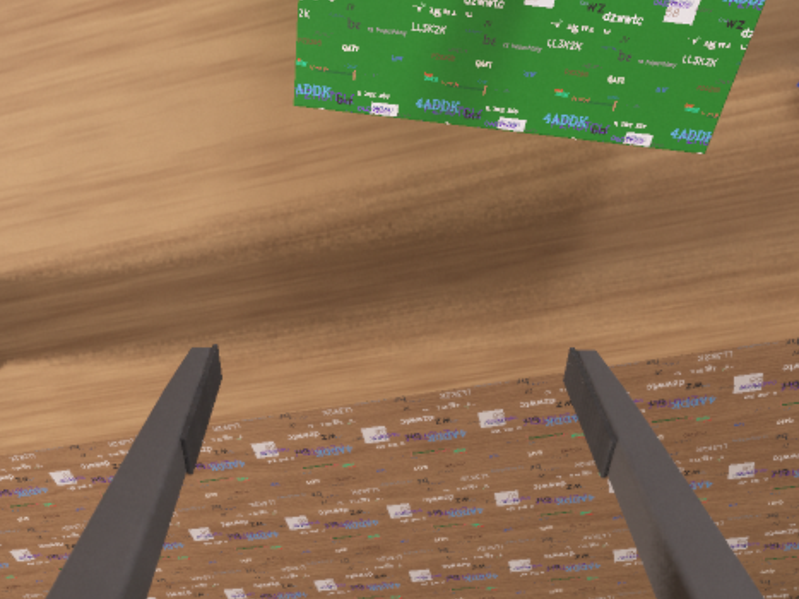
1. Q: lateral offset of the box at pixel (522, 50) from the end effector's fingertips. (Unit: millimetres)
53 millimeters right
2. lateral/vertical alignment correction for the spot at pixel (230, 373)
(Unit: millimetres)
103 millimeters left, 205 millimeters down
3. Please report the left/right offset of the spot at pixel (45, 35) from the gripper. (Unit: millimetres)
176 millimeters left
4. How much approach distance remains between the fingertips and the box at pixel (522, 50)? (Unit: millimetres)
151 millimeters
